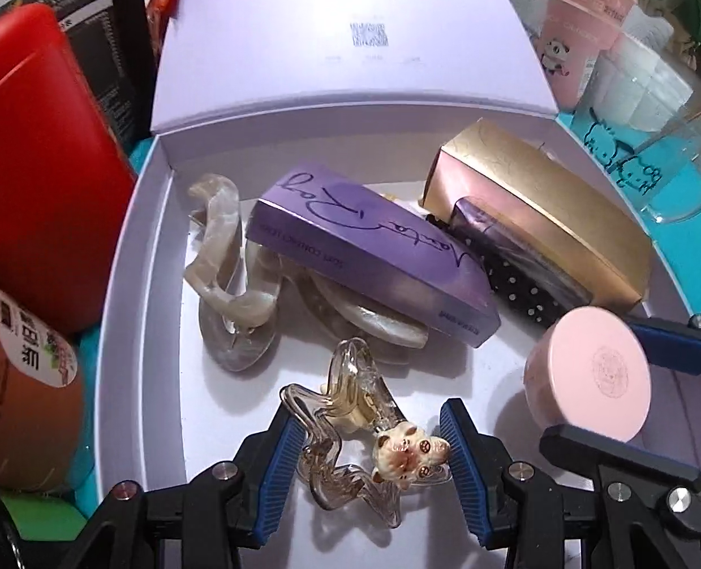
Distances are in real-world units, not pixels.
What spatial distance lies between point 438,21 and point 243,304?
18.9cm

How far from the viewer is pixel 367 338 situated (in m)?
0.136

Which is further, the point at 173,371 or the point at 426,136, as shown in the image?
the point at 426,136

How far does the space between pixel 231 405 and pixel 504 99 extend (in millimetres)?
203

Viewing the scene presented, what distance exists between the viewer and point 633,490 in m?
0.052

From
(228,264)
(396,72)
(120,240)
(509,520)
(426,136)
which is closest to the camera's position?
(509,520)

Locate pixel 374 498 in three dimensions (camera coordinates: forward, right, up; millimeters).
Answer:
(90, 7, -64)

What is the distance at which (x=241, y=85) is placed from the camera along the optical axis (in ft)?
0.463

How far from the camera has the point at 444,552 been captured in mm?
99

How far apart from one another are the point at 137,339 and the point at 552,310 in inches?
6.58

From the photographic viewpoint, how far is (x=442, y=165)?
0.131 metres

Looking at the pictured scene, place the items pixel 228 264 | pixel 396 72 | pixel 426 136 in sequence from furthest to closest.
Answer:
pixel 426 136 > pixel 396 72 > pixel 228 264

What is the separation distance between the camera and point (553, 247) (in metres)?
0.116

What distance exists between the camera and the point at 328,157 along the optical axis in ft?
0.567

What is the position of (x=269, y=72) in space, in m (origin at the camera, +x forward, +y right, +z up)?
(0.143, -0.040, 0.103)

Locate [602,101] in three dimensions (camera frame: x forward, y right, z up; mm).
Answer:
(139, 140, 109)

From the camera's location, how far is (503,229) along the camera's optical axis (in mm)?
129

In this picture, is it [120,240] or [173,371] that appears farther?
[173,371]

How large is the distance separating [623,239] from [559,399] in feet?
0.253

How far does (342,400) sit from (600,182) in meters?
0.168

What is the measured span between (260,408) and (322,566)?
67 mm

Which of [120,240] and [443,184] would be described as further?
[443,184]

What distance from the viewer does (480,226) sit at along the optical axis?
0.138m
